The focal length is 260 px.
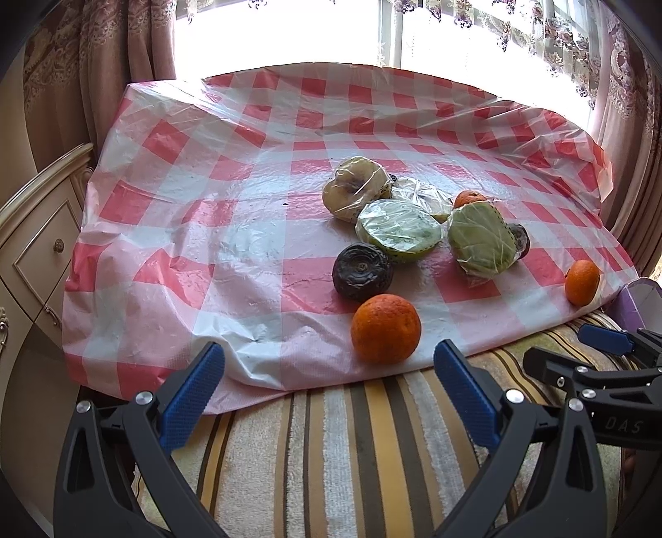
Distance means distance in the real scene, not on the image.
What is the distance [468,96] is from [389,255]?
0.668 meters

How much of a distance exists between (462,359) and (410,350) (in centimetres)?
3.9

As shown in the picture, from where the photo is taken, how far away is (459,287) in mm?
176

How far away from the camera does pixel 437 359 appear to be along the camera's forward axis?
0.104 meters

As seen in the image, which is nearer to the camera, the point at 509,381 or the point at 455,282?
the point at 509,381

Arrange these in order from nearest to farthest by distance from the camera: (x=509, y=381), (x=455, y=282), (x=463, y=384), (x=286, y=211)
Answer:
(x=463, y=384), (x=509, y=381), (x=455, y=282), (x=286, y=211)

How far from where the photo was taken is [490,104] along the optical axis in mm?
483

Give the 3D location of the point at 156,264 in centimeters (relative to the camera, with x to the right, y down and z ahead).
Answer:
(-12.8, -0.6, 15.6)

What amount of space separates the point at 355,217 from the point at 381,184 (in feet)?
0.116

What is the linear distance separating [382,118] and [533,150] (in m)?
0.386

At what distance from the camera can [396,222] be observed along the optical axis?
0.178 m

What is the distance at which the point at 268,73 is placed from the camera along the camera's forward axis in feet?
1.465

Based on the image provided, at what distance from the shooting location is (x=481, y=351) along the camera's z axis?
0.451ft

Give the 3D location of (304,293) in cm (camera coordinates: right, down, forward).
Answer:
(-1.7, 1.4, 17.3)

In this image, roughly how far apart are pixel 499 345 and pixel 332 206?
17.7 centimetres

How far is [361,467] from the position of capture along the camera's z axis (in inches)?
3.57

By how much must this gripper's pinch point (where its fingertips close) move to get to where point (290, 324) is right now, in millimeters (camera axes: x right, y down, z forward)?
(-24, -3, 23)

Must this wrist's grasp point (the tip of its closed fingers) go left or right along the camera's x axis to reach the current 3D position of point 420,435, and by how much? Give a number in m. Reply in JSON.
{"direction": "right", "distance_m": 0.045}

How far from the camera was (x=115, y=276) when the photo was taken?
13.0 cm

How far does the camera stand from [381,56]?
0.560m

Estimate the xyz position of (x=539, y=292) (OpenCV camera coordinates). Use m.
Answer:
(0.187, 0.018, 0.170)

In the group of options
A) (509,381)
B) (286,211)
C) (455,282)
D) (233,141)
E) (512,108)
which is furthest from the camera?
(512,108)

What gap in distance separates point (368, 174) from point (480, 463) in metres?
0.224

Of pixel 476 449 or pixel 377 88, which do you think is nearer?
pixel 476 449

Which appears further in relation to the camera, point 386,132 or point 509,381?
point 386,132

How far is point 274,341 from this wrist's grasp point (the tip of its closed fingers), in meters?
0.036

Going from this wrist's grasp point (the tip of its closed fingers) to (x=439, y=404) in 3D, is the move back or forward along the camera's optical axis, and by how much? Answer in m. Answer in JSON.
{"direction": "back", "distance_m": 0.018}
